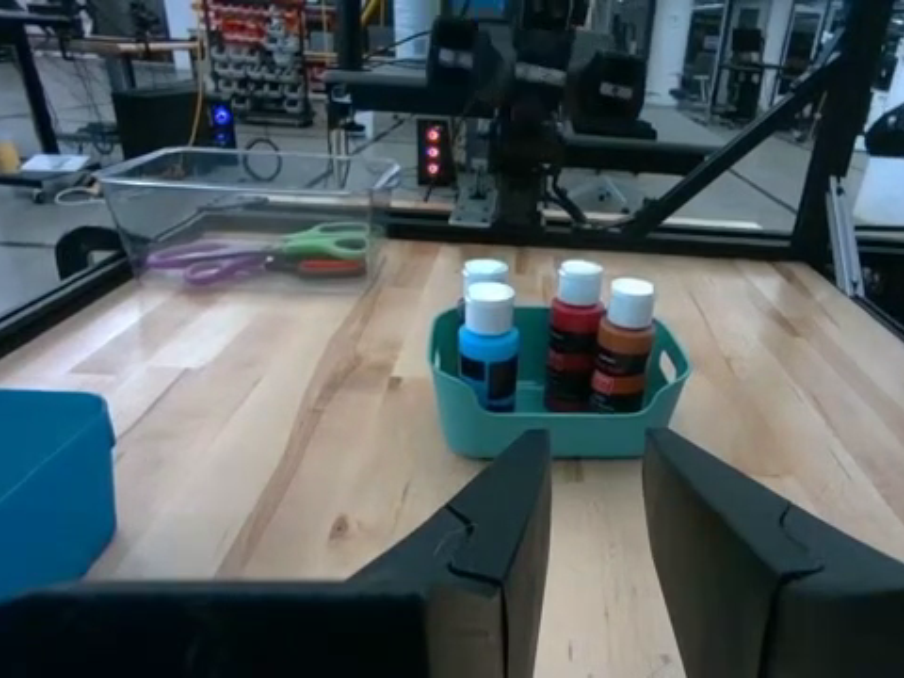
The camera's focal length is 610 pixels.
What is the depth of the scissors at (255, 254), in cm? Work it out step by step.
True size ≈ 19.4 cm
Opposite edges: (145, 262), (367, 246)
Size in the image = √((367 − 145)² + (262 − 246)²) = 223 px
Distance from the camera = focal length × true size / size in the image = 610 × 19.4 / 223 = 53.1 cm
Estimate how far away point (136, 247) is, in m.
0.529
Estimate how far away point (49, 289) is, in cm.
49.2
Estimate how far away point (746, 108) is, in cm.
459.1
